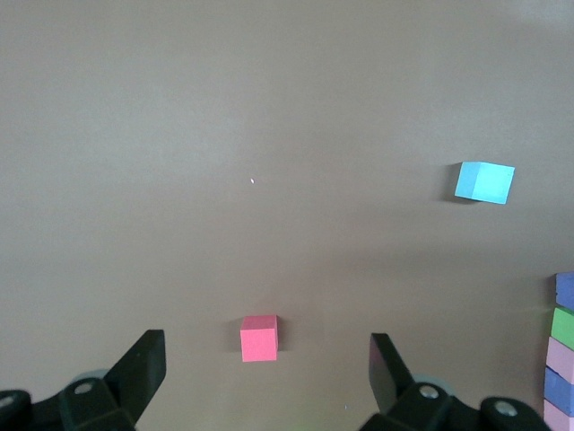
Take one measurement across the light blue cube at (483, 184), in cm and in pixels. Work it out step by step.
True size ≈ 6.0 cm
Edges: (481, 200), (487, 163)
Size in the image = √((487 − 481)² + (200 − 163)²) = 37 px
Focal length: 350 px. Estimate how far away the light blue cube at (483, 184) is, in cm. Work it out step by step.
Depth = focal length × true size / size in the image = 350 × 6.0 / 37 = 56.8 cm
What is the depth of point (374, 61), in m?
0.59
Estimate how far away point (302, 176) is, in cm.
62.0
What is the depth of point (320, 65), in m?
0.59
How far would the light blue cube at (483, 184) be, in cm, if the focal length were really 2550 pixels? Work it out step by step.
Depth = focal length × true size / size in the image = 2550 × 6.0 / 37 = 413.5 cm
